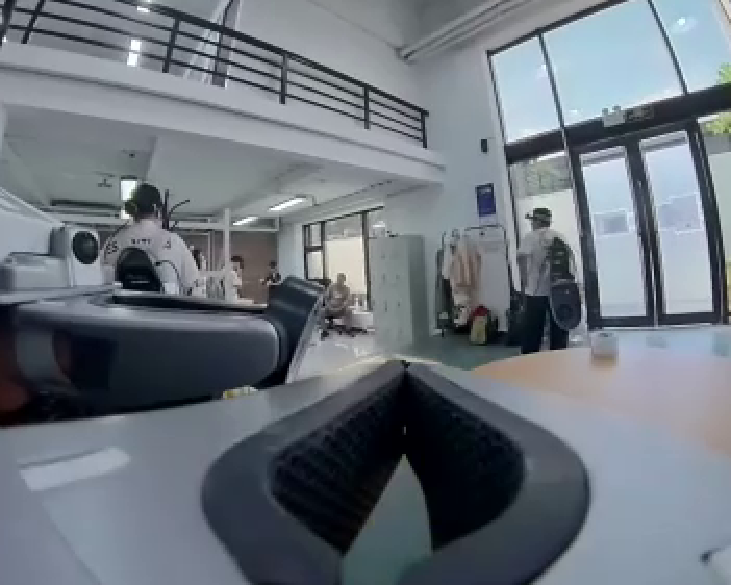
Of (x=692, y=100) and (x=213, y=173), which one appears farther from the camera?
(x=213, y=173)

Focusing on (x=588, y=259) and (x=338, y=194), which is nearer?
(x=588, y=259)

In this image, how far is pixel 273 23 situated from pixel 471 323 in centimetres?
463.8

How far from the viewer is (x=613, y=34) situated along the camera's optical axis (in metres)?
2.33

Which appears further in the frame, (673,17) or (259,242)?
(259,242)

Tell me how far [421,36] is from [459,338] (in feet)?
16.01

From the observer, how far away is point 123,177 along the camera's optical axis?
3199mm

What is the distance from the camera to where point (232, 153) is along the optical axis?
2.95 metres

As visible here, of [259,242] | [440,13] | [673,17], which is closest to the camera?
[673,17]

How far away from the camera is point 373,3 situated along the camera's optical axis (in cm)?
353.8

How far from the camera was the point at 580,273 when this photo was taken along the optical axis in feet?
11.37

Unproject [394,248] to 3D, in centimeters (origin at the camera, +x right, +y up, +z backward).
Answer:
(44.6, 66.9, -484.6)

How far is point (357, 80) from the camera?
3.55 m

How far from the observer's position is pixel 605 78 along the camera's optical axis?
8.546ft

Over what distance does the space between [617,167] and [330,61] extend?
3.97m

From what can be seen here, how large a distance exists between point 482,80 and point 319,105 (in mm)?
2420

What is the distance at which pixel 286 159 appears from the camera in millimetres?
3112

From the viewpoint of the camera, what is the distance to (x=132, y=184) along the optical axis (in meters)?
3.30

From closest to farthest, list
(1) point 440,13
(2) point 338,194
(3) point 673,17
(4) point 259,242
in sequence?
(3) point 673,17
(1) point 440,13
(2) point 338,194
(4) point 259,242

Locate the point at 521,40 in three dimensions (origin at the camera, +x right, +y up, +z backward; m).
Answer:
(2.228, 3.563, -3.226)

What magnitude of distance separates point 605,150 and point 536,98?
3.951ft

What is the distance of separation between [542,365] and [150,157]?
3873mm

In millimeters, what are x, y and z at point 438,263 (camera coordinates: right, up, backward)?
(1066, 409, -4548)
